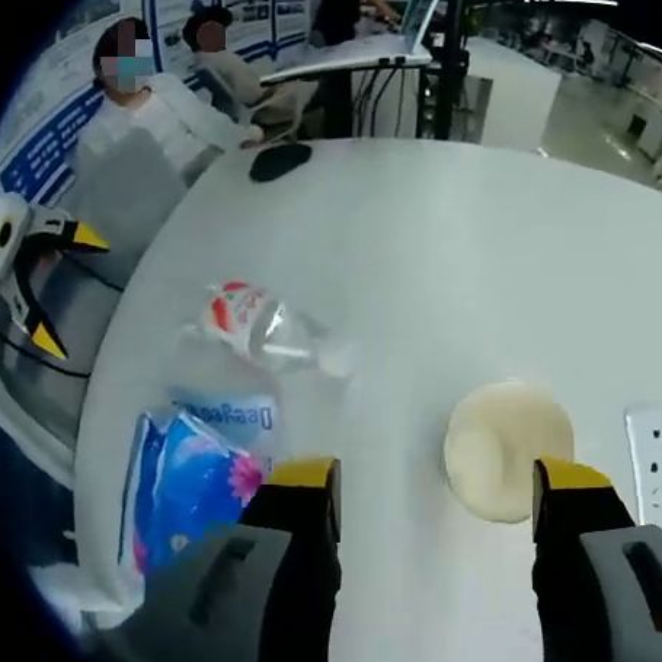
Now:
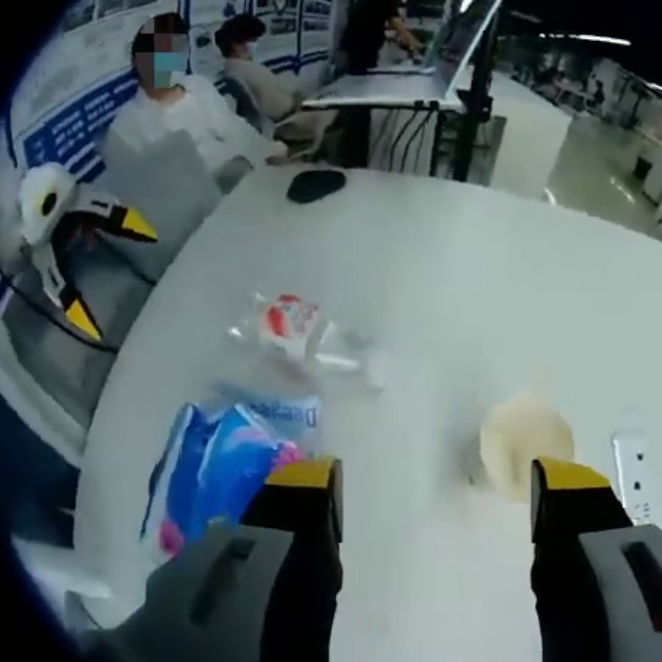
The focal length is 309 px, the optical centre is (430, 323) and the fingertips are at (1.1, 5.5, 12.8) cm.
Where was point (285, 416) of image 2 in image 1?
[239, 419]
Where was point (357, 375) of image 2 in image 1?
[312, 366]
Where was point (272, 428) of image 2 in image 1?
[220, 435]
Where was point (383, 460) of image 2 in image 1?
[349, 463]
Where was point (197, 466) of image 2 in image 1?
[152, 483]
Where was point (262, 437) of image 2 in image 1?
[212, 446]
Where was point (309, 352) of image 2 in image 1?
[255, 345]
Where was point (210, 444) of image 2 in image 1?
[161, 459]
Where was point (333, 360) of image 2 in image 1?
[285, 351]
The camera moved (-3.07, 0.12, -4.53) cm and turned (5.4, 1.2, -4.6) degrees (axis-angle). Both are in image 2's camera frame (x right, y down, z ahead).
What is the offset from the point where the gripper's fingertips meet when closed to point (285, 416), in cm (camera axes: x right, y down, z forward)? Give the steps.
Match in image 1: (239, 419)
Lens distortion: too large to triangulate
Depth ≈ 21.4 cm
Right of the camera ≈ -11.2 cm
Down from the camera ≈ 7.3 cm
From the fingertips = (right, down, depth) - fingertips = (-11.2, 7.3, 21.4) - (1.1, 5.5, 12.8) = (-12.3, 1.8, 8.6) cm
Between the fingers? no
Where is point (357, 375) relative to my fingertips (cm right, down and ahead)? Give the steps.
Match in image 1: (312, 366)
Lens distortion: small
Without the rotation = (312, 366) rotated by (-5.4, -1.2, 4.6) degrees = (298, 386)
Parallax in x = 298 - 357 = -59 px
Pixels from centre = 298 - 430 = -132 px
Depth = (focal length × move right - pixels from centre × move ahead) / parallax = (309 × (-3.07) - (-132) × (-4.53)) / (-59) = (-948.63 - 597.96) / (-59) = -1546.59 / (-59) = 26.2 cm
Right of the camera ≈ -6.4 cm
Down from the camera ≈ 4.5 cm
From the fingertips = (right, down, depth) - fingertips = (-6.4, 4.5, 26.2) - (1.1, 5.5, 12.8) = (-7.5, -1.0, 13.4) cm
Between the fingers? no
